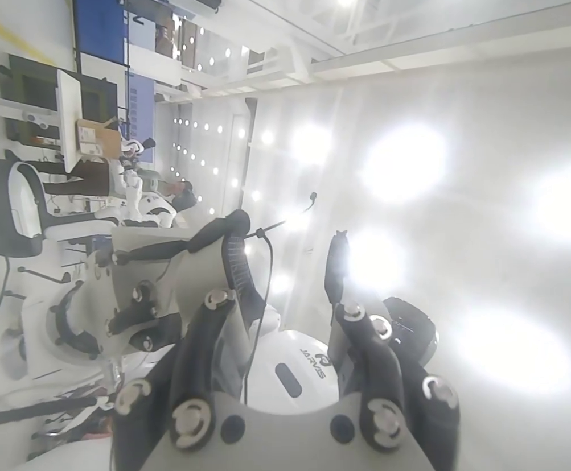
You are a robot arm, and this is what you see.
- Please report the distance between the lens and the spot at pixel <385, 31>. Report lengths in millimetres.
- 2728 mm
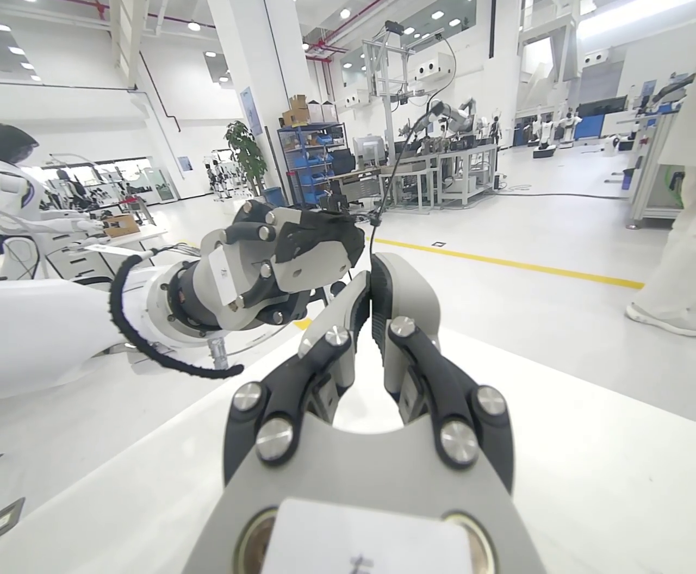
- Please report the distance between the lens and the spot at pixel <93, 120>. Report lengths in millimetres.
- 4871 mm
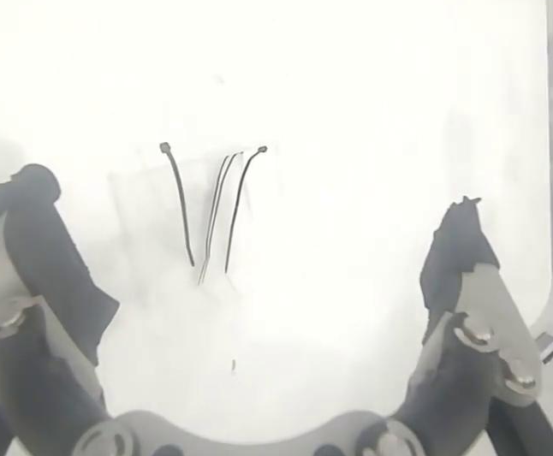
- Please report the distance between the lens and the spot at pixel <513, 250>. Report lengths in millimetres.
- 523 mm
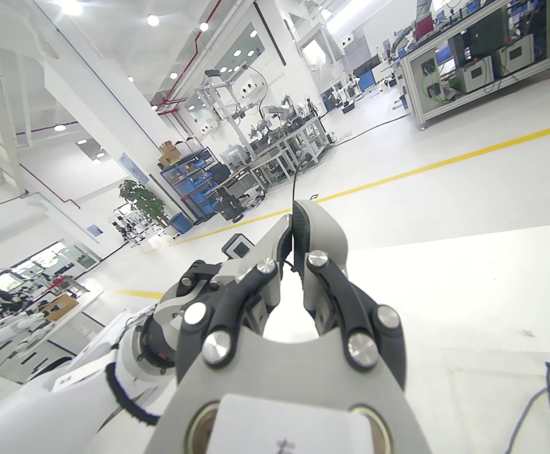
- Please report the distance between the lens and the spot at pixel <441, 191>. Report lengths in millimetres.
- 1514 mm
